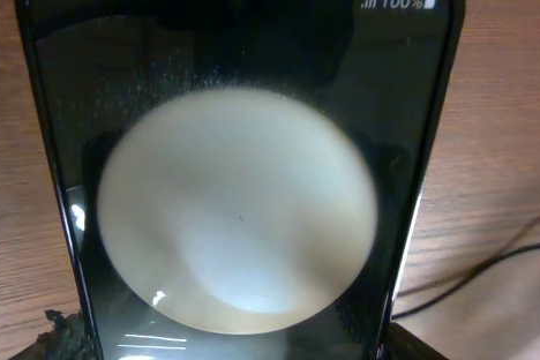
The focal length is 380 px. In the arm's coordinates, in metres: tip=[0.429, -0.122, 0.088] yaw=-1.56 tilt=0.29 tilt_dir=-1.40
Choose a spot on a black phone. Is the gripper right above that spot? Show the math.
Black phone: pixel (354, 57)
Spot straight below the gripper: (238, 340)
Error right in the picture ≈ 0.018 m
Error up in the picture ≈ 0.068 m
Picture right, in the arm's axes = (cos(yaw), sin(yaw)) = (cos(-1.56), sin(-1.56)) = (0.011, -1.000)
Picture up, in the arm's axes = (-sin(yaw), cos(yaw)) = (1.000, 0.011)
Move = error right × picture right + error up × picture up = 0.018 × (0.011, -1.000) + 0.068 × (1.000, 0.011) = (0.068, -0.017) m
New position = tip + move = (0.429, -0.122) + (0.068, -0.017) = (0.497, -0.139) m
Length of the move = √(0.068² + (-0.017)²) = 0.070 m
Lined up (within 0.02 m)? 0.070 ≥ 0.02, so no
